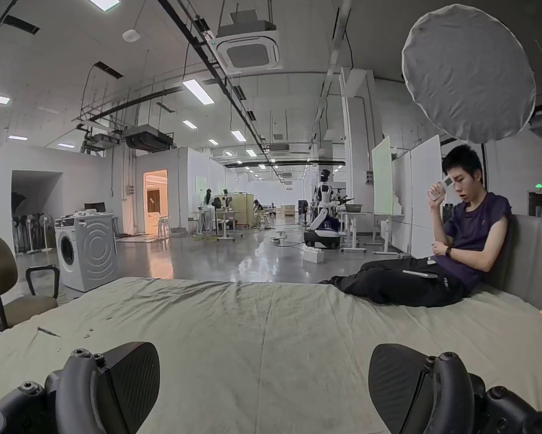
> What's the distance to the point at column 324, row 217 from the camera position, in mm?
about 4216 mm
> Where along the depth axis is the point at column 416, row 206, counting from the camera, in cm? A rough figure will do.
about 301 cm
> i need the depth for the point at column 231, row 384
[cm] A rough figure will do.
about 35 cm
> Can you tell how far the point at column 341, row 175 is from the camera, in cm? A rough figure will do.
about 696 cm
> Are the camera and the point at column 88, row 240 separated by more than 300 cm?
no
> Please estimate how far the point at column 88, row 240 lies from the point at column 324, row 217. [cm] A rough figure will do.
about 386 cm
